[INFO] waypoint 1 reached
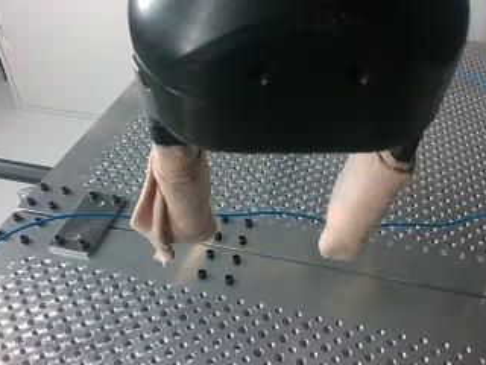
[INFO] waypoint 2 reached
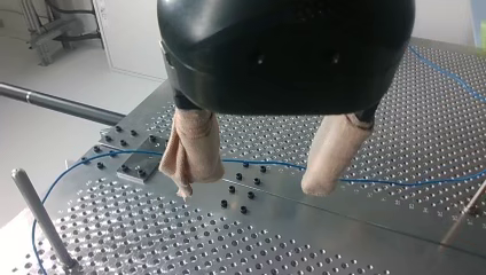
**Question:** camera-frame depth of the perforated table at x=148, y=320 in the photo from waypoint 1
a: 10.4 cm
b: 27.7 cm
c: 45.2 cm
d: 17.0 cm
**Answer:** c

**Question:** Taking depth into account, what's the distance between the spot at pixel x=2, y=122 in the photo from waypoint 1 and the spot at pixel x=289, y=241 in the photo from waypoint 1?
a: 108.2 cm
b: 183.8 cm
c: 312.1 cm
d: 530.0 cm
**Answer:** b

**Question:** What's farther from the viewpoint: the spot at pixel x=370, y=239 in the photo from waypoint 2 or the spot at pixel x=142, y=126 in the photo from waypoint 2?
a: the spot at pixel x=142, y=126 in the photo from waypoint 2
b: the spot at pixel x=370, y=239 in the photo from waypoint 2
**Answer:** a

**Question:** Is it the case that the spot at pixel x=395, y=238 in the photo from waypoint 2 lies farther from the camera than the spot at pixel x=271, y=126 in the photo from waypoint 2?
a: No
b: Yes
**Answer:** a

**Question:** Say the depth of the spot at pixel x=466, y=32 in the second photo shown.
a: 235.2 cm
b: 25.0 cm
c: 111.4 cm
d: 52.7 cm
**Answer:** c

